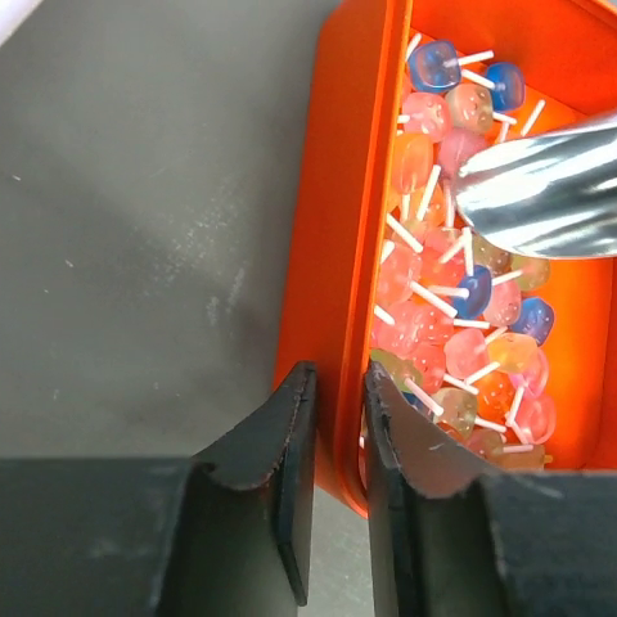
forward gripper travel left to the candies @ (446, 310) = 48 millimeters
required lateral move for the candies @ (446, 310) = Right
